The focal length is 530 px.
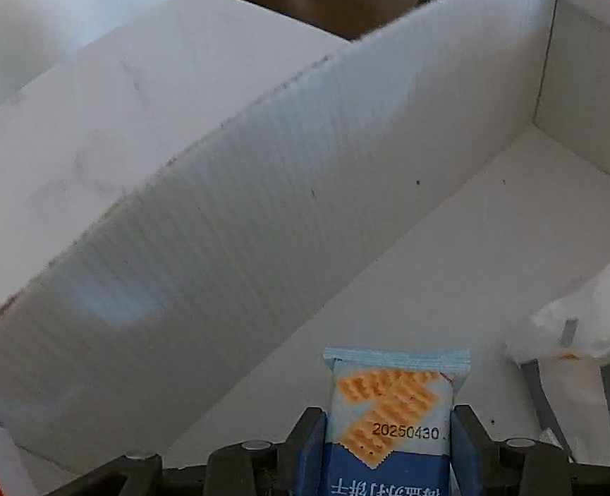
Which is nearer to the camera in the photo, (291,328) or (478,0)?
(478,0)

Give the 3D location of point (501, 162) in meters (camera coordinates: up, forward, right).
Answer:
(0.045, 0.252, 0.098)

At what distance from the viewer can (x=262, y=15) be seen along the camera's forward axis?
1.240ft

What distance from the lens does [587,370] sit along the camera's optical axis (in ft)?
0.489

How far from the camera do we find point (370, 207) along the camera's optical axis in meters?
0.207

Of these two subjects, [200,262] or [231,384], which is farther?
[231,384]

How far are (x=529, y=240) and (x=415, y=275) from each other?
5.7 centimetres

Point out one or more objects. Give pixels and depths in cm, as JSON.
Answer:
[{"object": "crumpled white wrapper", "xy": [605, 304], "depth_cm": 15.7}, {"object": "white table", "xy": [41, 142], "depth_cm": 34.1}, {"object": "blue sea-salt soda cracker packet", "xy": [386, 410], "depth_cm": 14.0}, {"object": "white cardboard box", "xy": [266, 248], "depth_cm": 17.7}]

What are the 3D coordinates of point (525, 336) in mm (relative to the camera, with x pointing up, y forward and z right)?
(-33, 185, 82)

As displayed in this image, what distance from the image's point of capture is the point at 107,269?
0.134m

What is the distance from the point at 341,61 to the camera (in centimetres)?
15.1

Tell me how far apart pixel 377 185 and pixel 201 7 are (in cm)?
29.4

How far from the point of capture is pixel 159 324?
0.160 metres

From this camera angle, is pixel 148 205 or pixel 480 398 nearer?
pixel 148 205

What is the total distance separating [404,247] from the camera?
23.5 cm

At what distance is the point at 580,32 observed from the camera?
19.8cm

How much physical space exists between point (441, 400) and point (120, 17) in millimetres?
1140

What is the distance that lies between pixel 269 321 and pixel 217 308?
0.104 feet
